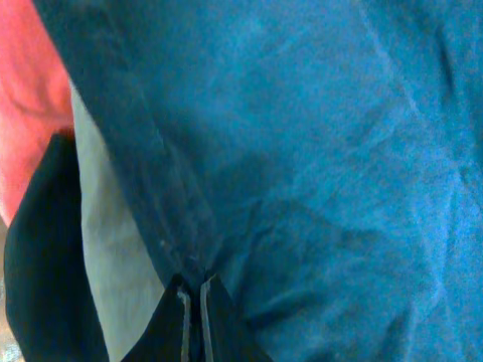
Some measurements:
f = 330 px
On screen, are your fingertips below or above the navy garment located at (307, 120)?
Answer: The fingertips appear below the navy garment located at (307, 120) in the 2D image.
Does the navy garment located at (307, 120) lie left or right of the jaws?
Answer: In this image, the navy garment located at (307, 120) sits on the gripper's right.
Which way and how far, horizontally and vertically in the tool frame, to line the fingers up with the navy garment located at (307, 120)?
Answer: To line the gripper up with the navy garment located at (307, 120) in its own frame, it should move 6.3 centimetres right and 2.6 centimetres up.
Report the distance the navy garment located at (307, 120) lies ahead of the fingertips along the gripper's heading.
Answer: To be level with the navy garment located at (307, 120), the gripper must still advance 10.7 centimetres.
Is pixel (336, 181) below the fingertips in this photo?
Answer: No.
